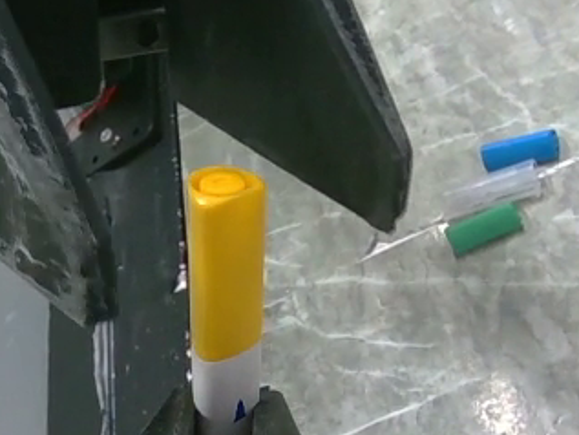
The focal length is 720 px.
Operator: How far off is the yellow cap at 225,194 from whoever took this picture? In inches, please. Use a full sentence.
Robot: The picture puts the yellow cap at 225,194 at a depth of 4 inches.
